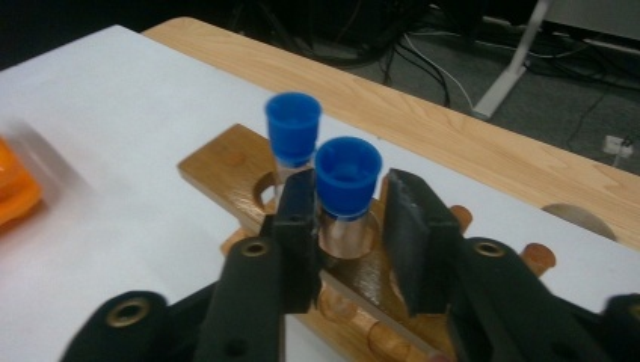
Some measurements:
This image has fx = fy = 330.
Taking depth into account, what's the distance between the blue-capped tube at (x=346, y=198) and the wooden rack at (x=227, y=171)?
7.8 cm

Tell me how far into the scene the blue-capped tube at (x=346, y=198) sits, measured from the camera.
6.9 cm

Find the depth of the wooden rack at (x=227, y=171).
13.4 cm

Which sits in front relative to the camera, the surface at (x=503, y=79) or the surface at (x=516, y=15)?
the surface at (x=503, y=79)

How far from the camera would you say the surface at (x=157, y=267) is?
20.0 cm

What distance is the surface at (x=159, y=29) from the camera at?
46.7 cm

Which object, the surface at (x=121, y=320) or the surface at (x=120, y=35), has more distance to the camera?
the surface at (x=120, y=35)

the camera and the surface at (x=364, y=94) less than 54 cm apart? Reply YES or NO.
YES

